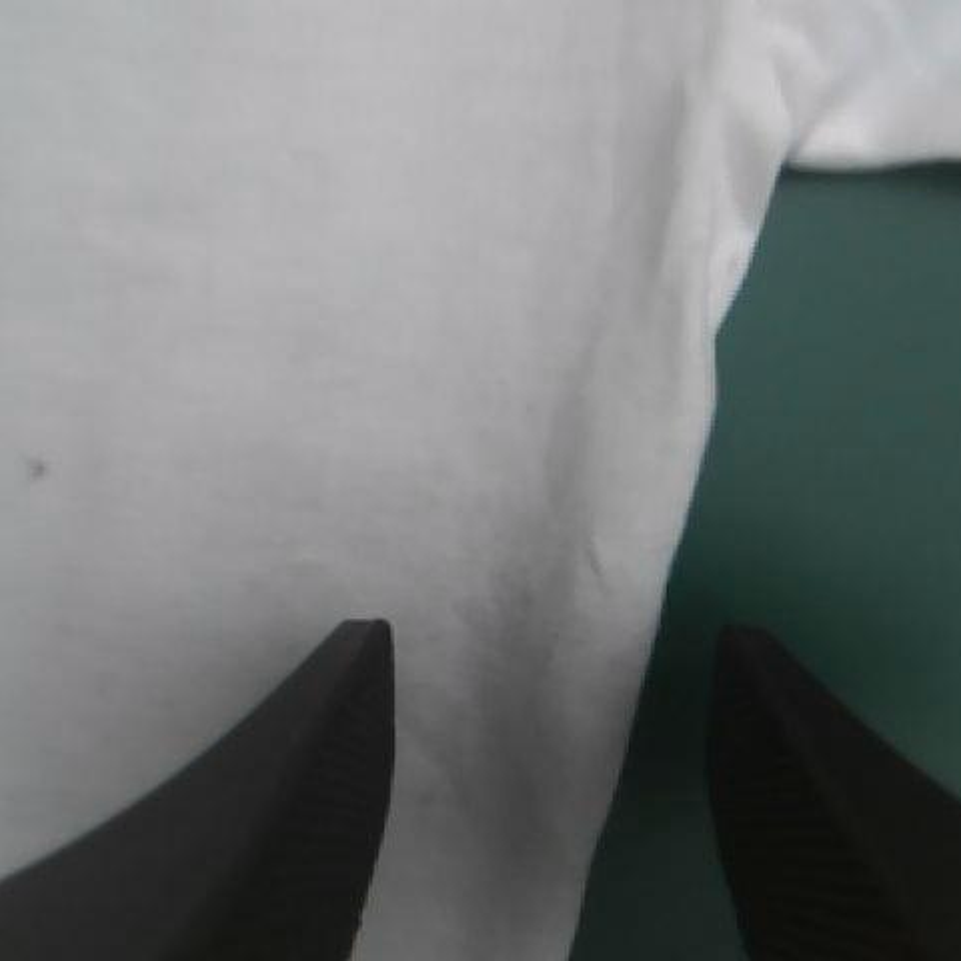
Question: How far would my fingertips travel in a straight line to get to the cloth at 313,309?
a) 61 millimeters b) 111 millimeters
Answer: a) 61 millimeters

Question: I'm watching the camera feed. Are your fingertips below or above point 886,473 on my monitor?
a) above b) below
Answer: b) below

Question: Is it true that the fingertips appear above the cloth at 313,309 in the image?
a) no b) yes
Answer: a) no

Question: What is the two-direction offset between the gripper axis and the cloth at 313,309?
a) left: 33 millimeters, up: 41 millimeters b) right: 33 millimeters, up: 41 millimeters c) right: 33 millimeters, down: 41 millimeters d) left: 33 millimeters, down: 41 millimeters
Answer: a) left: 33 millimeters, up: 41 millimeters

